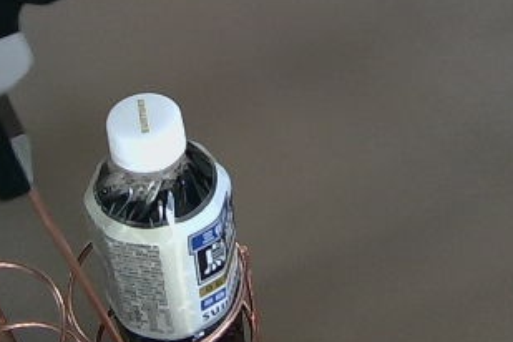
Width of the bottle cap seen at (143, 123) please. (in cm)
roughly 3.1cm

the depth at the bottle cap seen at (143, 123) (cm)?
roughly 30.4cm

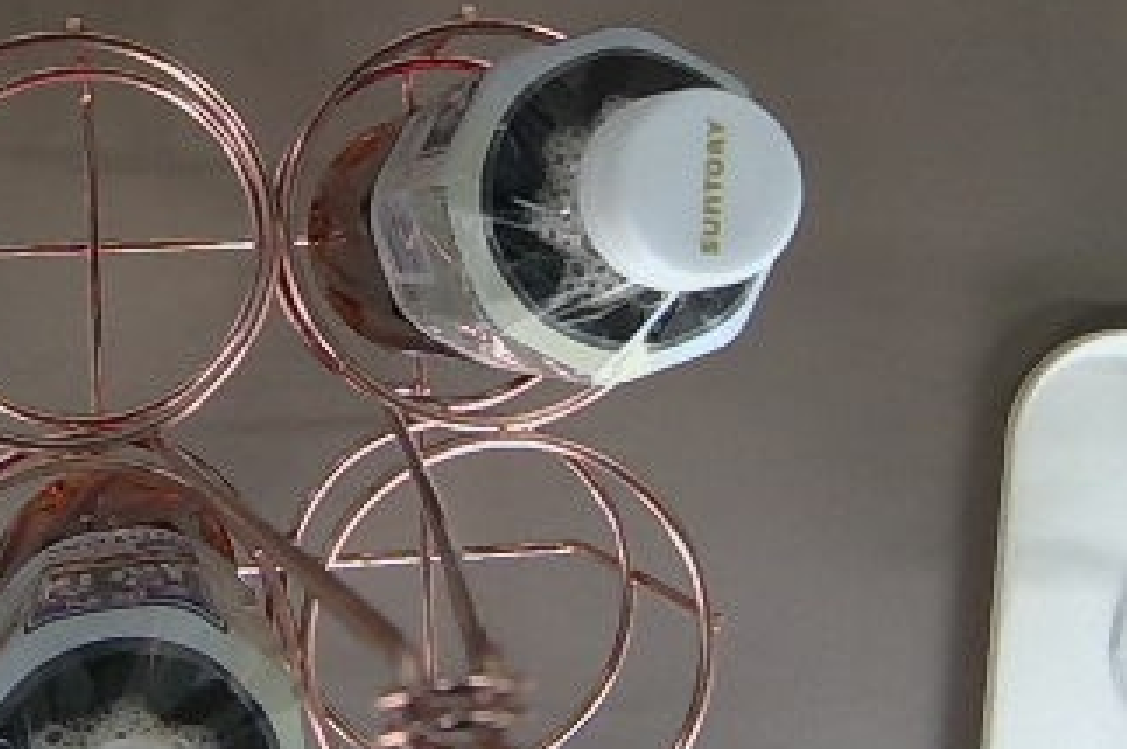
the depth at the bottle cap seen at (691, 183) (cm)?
roughly 25.5cm

